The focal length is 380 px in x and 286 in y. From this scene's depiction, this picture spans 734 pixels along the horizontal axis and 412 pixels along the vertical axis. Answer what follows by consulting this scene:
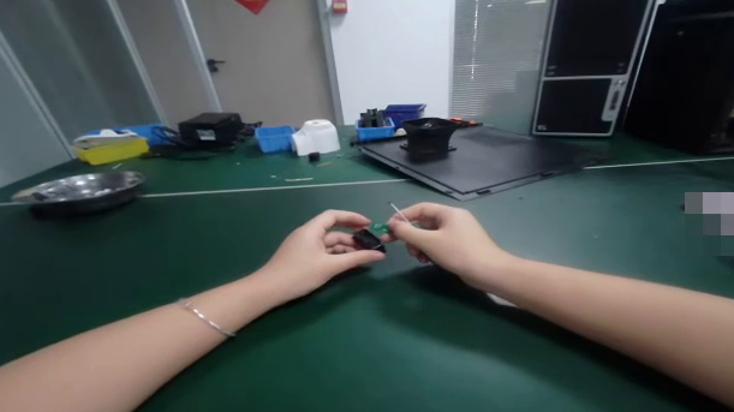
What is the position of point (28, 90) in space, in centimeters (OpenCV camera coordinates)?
(-176.2, -79.4, 200.5)

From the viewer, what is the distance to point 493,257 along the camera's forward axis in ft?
0.996

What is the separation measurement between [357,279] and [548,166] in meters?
0.508

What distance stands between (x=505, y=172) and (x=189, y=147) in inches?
32.71

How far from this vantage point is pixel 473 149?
0.816 meters

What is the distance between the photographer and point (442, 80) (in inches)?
105.82

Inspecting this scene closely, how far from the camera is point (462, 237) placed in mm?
327

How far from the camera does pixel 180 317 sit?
0.277 meters

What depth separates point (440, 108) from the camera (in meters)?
2.799

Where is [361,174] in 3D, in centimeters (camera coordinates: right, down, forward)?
(-0.9, -8.1, 73.2)

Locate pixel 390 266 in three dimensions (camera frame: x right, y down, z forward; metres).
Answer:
(0.025, 0.084, 0.393)

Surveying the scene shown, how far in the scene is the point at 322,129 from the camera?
90.6 cm

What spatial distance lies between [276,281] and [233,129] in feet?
3.015

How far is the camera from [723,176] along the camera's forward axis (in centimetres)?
59.9

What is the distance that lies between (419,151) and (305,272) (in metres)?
0.508

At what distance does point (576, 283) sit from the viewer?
0.264m

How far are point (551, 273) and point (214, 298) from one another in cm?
26.0
